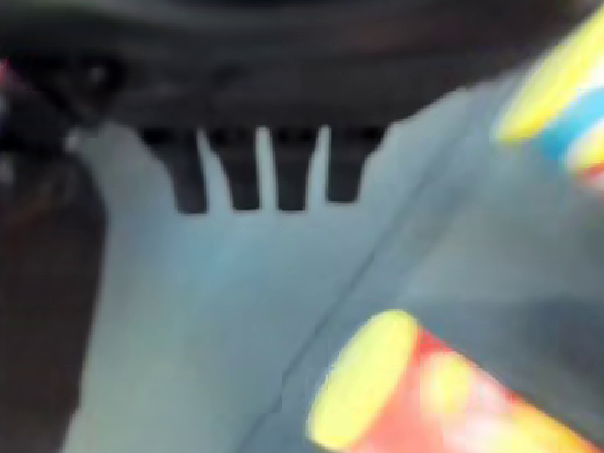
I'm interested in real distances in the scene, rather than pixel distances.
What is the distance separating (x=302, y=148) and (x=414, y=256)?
10.12 inches

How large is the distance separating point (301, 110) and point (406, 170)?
0.29m

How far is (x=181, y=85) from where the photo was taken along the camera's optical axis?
62 mm

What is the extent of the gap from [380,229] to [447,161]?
7.3 centimetres

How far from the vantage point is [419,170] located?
34.5 centimetres

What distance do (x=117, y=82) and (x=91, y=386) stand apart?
393 millimetres

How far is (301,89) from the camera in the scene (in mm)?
64

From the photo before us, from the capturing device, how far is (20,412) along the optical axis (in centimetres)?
7.2

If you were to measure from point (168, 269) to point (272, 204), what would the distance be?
108 mm

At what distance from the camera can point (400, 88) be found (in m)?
0.06

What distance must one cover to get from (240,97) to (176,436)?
0.37 metres

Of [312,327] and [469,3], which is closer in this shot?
[469,3]

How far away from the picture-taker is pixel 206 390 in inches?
14.33

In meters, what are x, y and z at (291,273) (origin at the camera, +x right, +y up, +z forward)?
(-0.009, -0.039, 0.357)

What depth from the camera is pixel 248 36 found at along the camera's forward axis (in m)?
0.05

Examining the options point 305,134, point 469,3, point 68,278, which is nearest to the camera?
point 469,3

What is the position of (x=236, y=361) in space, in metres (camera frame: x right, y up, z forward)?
(-0.055, -0.113, 0.361)

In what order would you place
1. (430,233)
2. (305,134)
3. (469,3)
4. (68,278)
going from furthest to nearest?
(430,233)
(305,134)
(68,278)
(469,3)

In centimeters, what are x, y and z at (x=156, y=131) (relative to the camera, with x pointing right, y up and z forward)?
(-3.0, 2.0, 8.8)

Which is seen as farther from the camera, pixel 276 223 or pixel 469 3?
pixel 276 223

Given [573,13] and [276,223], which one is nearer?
[573,13]

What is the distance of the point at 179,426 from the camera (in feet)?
1.20

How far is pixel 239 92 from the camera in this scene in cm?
6.4
